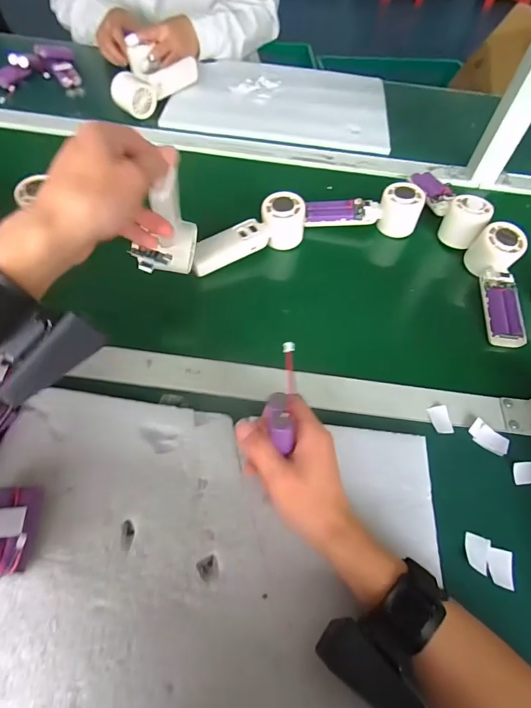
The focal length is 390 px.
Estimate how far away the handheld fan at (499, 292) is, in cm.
50.3
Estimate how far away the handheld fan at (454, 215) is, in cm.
58.6
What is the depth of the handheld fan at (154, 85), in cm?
70.3
